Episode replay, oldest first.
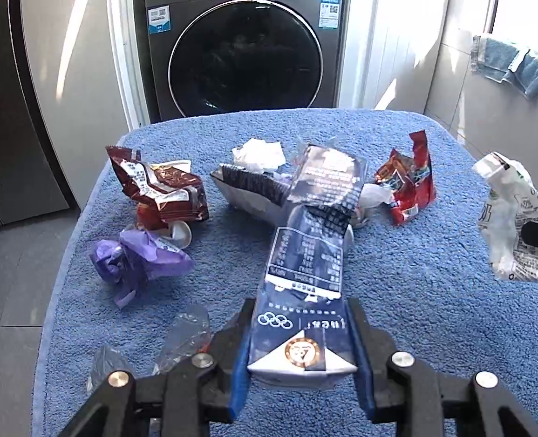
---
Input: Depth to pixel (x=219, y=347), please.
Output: 8.2 cm
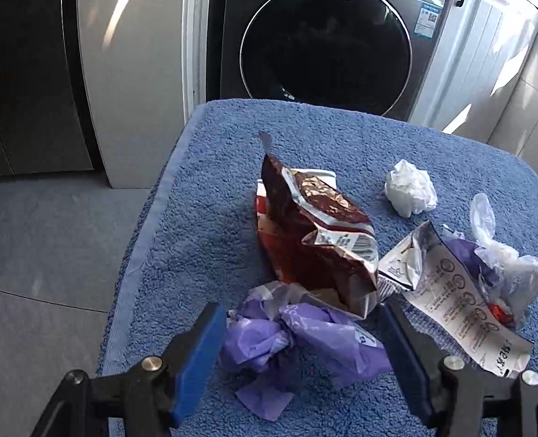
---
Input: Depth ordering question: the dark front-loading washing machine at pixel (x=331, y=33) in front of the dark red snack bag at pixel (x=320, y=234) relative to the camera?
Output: no
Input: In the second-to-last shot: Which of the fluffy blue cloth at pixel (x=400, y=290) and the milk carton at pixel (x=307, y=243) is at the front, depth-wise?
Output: the milk carton
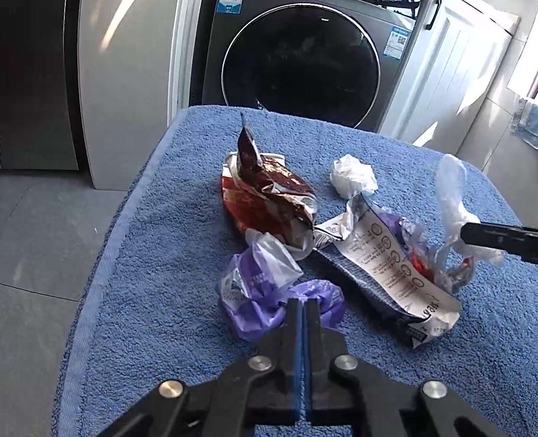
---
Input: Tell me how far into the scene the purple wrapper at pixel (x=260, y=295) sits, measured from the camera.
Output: 15.0 cm
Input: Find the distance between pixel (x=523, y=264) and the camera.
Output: 28.2 cm
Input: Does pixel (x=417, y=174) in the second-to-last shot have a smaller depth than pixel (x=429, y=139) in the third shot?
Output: yes
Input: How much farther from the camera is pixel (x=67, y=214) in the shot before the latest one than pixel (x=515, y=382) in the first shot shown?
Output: 70.8 cm
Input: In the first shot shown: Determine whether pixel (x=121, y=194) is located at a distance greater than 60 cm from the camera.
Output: no
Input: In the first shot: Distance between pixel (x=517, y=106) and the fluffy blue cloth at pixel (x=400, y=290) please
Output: 79.1 cm
